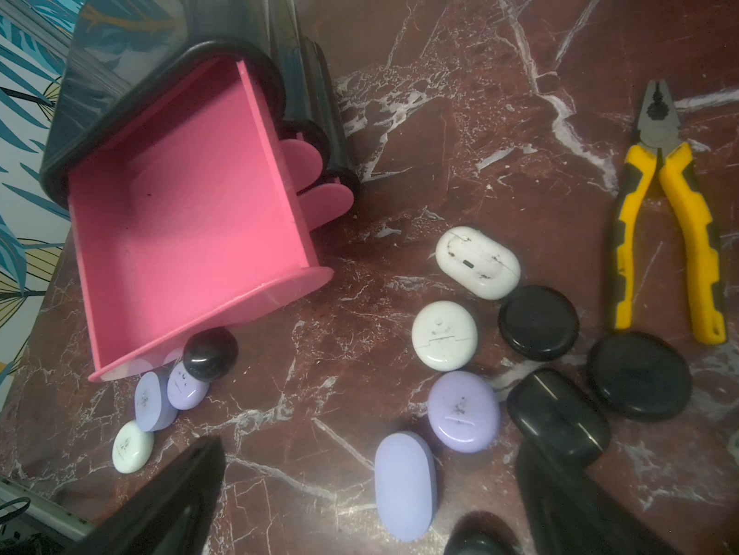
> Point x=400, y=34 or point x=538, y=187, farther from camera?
point x=400, y=34
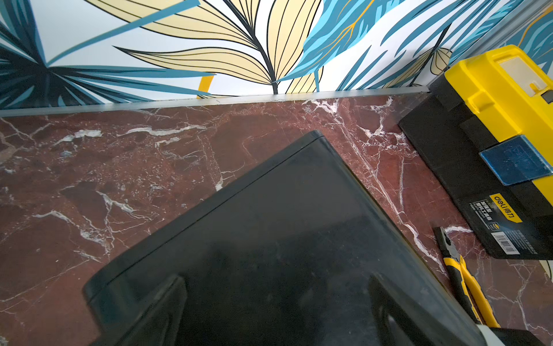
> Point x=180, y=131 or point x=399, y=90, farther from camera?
point x=399, y=90
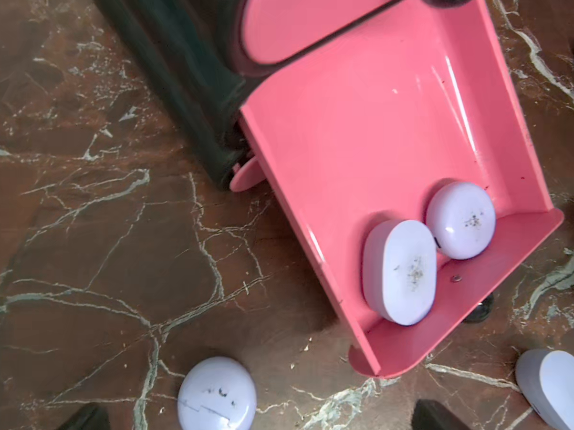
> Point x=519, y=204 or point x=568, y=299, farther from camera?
point x=568, y=299
